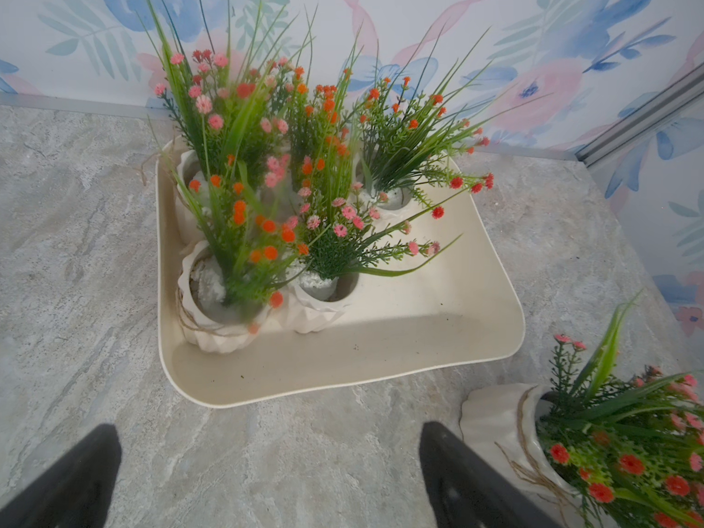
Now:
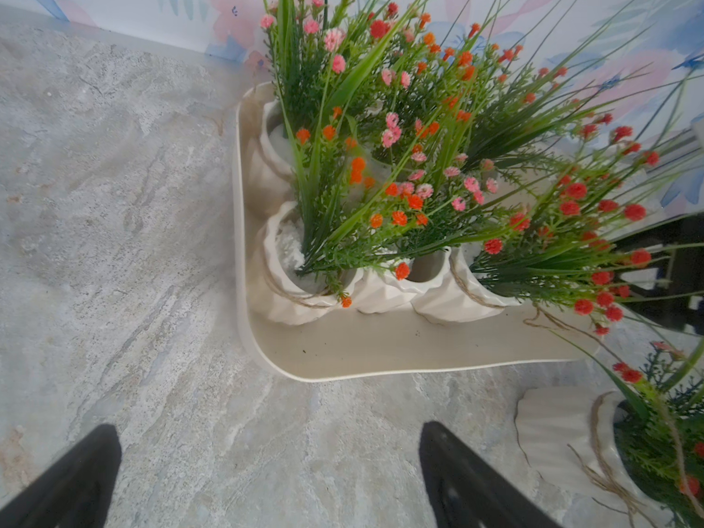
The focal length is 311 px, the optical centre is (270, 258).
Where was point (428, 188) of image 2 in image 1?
[315, 219]
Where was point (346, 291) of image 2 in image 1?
[256, 318]
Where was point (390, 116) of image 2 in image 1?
[272, 159]
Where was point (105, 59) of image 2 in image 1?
[49, 125]
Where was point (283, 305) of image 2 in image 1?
[204, 337]
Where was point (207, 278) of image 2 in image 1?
[145, 316]
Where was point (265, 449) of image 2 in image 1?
[204, 476]
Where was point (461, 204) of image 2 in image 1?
[342, 231]
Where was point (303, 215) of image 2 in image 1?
[214, 252]
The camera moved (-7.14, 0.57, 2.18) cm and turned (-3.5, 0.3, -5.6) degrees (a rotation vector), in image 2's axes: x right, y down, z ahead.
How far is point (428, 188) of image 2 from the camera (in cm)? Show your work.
Same point in image 1: (315, 219)
Lens distortion: small
Without the rotation = (315, 219) rotated by (3.5, -0.3, 5.6) degrees = (318, 204)
Disparity in x = 318 - 428 = -110 px
Pixels from centre = 318 - 270 = 48 px
Depth = (focal length * move right - pixels from centre * move ahead) / disparity = (311 * (-7.14) - 48 * 2.18) / (-110) = (-2220.54 - 104.64) / (-110) = -2325.18 / (-110) = 21.1 cm
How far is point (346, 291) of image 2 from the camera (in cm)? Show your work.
Same point in image 1: (256, 318)
Lens distortion: small
Without the rotation = (256, 318) rotated by (3.5, -0.3, 5.6) degrees = (250, 297)
Disparity in x = 250 - 346 = -96 px
Pixels from centre = 250 - 270 = -20 px
Depth = (focal length * move right - pixels from centre * move ahead) / disparity = (311 * (-7.14) - (-20) * 2.18) / (-96) = (-2220.54 - (-43.6)) / (-96) = -2176.94 / (-96) = 22.7 cm
